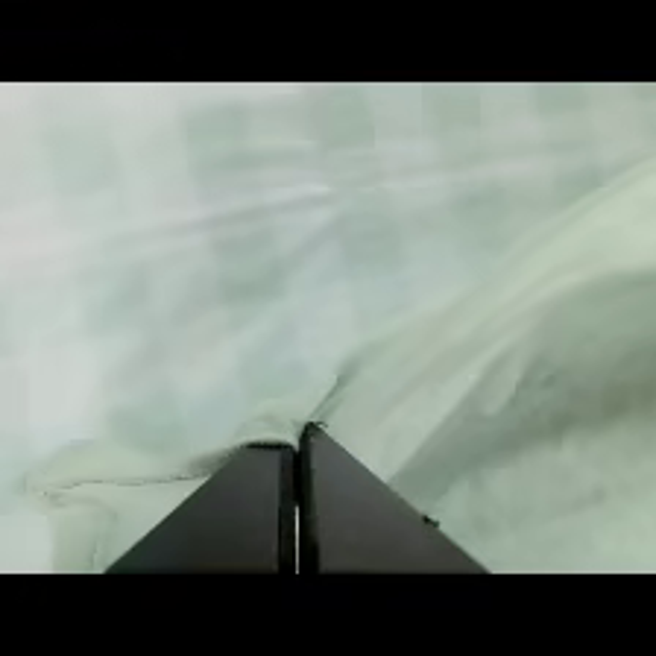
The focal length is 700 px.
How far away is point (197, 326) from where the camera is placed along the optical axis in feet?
1.327

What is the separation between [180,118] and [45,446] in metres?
0.201

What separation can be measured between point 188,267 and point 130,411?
88 millimetres

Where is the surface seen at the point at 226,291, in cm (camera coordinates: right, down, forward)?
(-4.6, -2.8, 41.0)

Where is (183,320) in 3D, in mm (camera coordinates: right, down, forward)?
(-70, -11, 403)

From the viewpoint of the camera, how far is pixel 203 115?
41.4cm

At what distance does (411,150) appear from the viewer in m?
0.445

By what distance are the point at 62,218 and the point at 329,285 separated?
15.7 centimetres

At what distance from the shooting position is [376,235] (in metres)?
0.436

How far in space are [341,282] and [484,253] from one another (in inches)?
3.93

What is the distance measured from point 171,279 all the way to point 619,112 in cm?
32.9

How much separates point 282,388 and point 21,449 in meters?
0.146

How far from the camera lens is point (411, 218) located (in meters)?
0.443

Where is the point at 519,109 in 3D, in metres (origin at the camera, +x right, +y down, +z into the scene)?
(0.142, -0.153, 0.467)

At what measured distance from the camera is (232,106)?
418mm

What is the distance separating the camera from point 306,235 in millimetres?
425

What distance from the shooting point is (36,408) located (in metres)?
0.379

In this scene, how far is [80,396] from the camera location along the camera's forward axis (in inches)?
15.16
